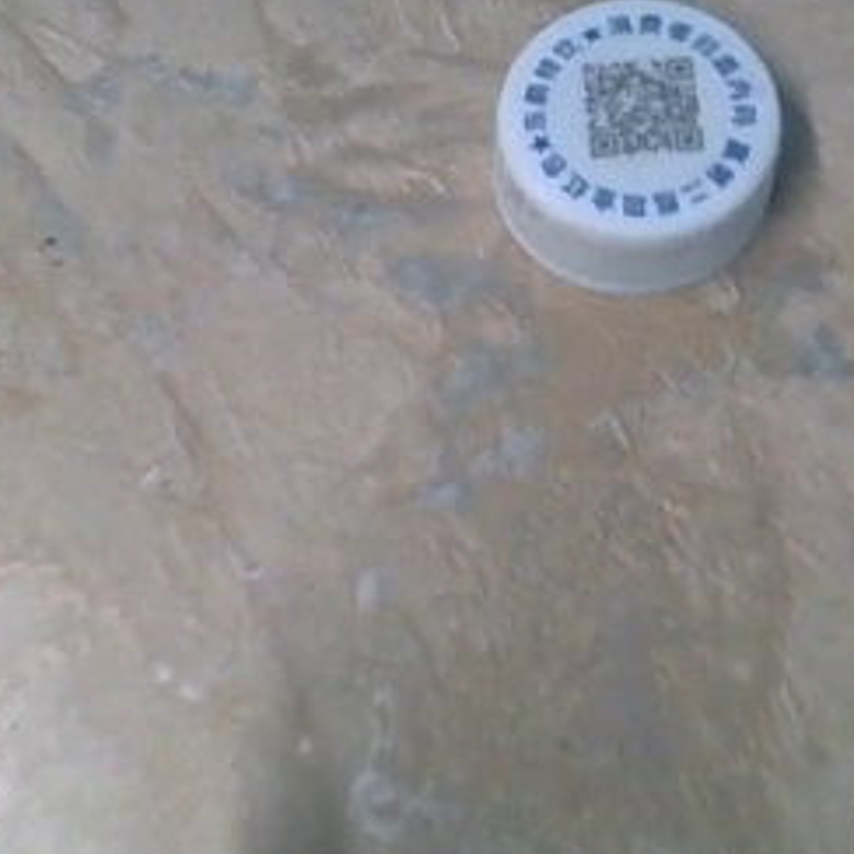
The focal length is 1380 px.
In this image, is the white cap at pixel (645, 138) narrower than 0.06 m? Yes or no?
yes
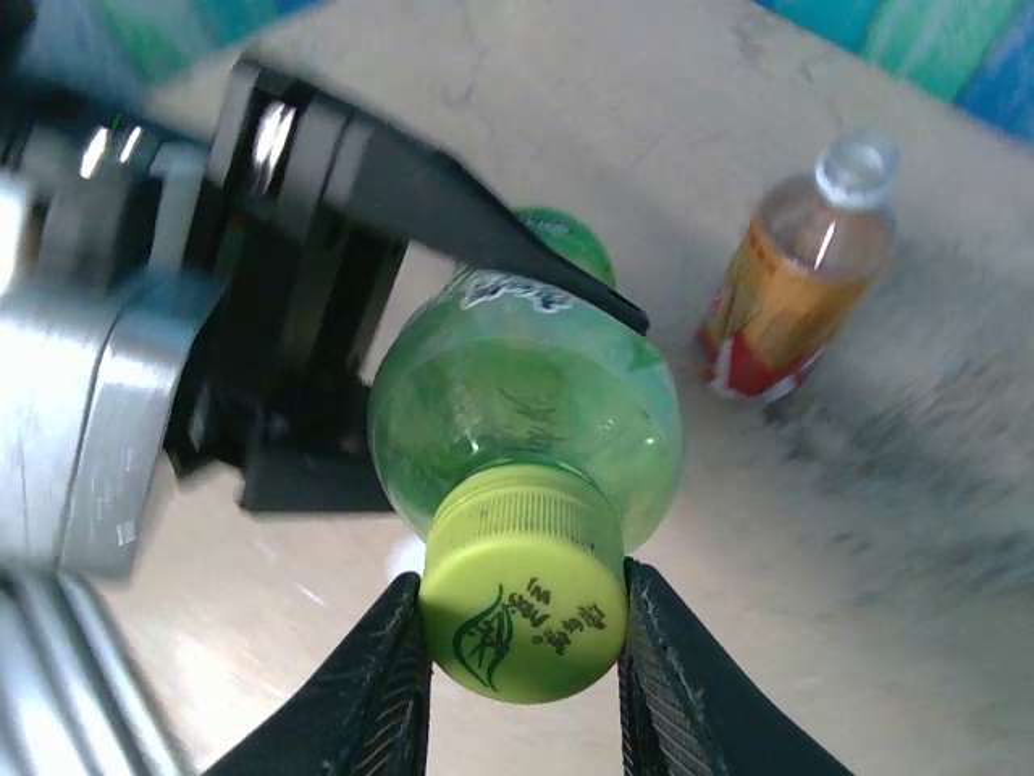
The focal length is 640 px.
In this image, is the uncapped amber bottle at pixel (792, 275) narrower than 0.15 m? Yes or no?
yes
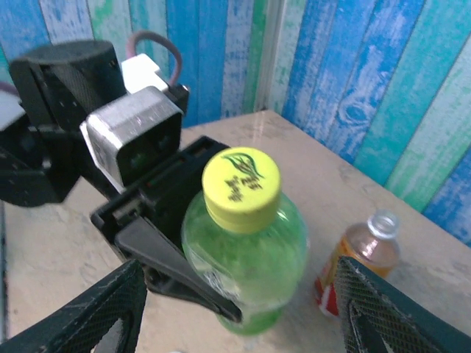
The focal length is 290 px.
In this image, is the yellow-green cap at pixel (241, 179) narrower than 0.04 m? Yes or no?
yes
